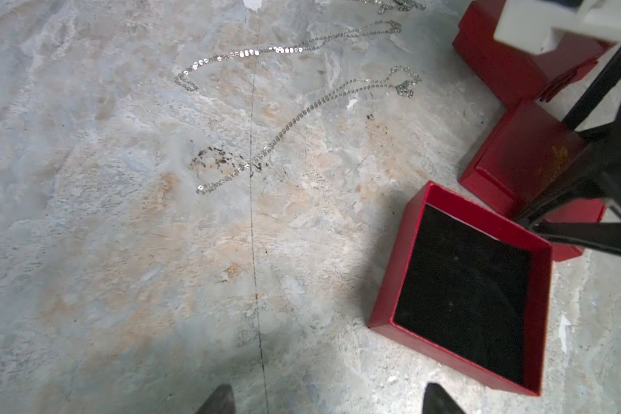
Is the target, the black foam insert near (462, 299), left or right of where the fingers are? My answer: right.
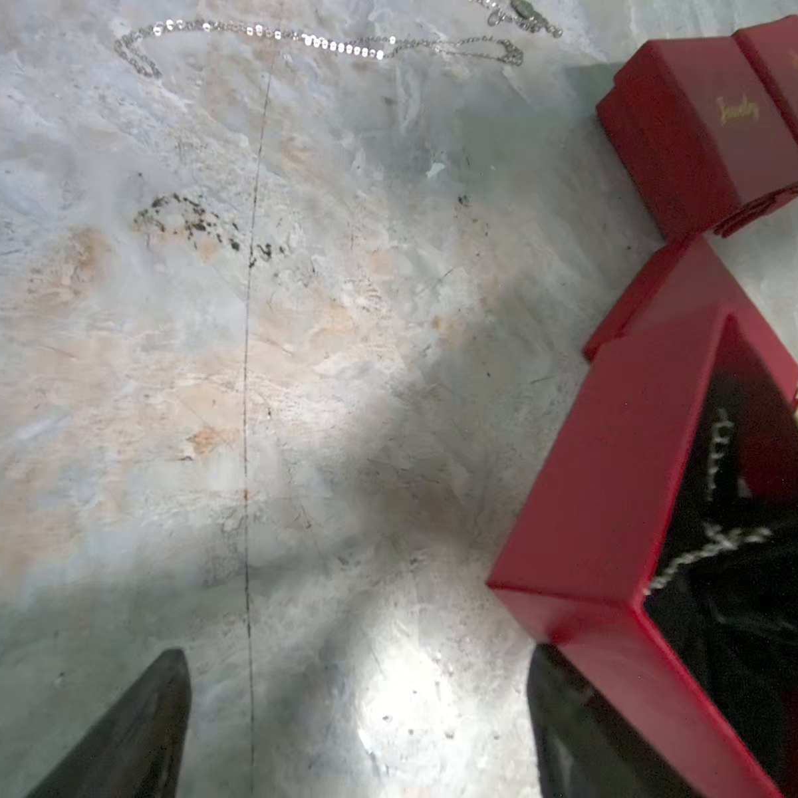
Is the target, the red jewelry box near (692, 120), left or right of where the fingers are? My answer: right.
